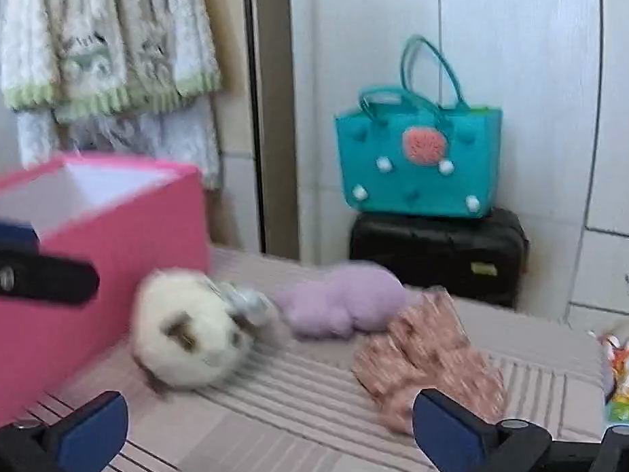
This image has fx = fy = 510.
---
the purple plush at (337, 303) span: 101 millimeters
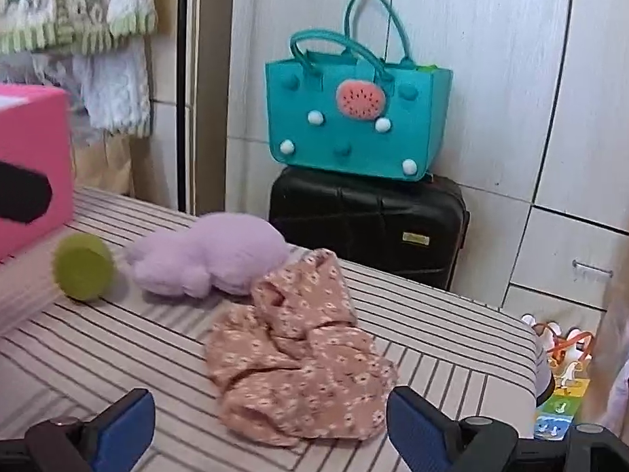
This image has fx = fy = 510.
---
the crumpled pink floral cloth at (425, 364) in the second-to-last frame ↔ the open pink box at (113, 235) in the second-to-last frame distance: 243 millimeters
